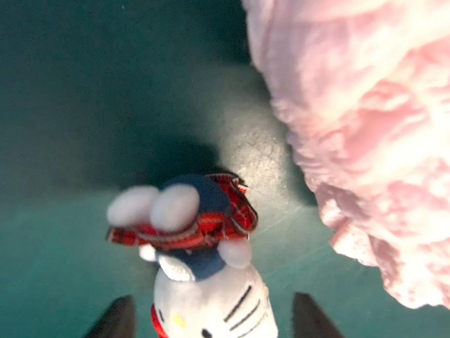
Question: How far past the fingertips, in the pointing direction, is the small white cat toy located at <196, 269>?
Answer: approximately 0.011m

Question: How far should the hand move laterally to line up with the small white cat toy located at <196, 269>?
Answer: left: 0.007m

